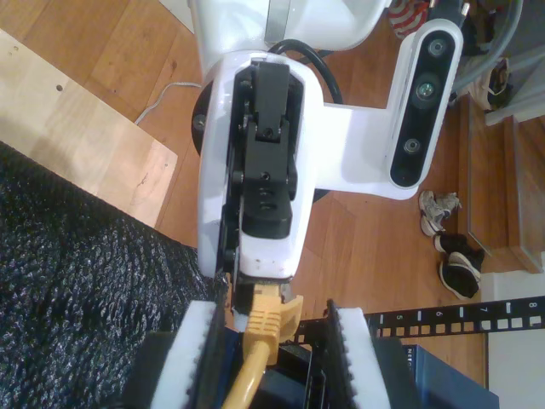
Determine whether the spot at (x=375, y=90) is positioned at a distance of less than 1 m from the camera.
No
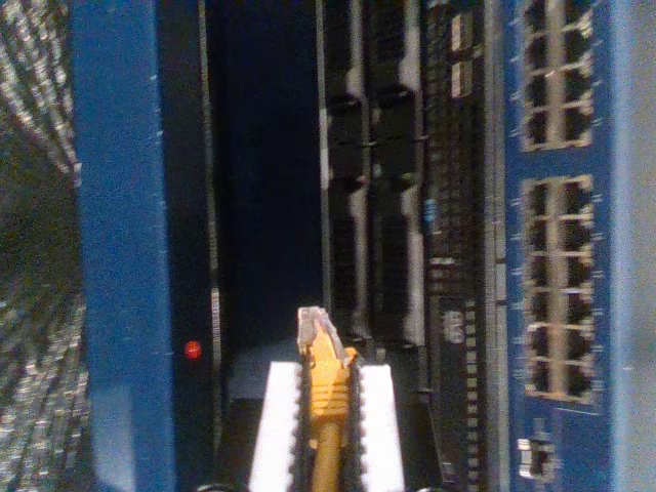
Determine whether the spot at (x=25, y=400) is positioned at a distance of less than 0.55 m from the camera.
Yes
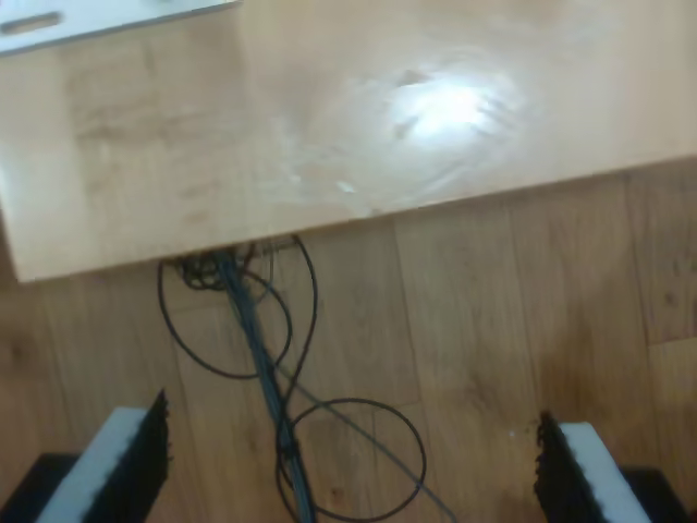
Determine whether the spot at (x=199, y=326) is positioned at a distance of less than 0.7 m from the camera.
Yes
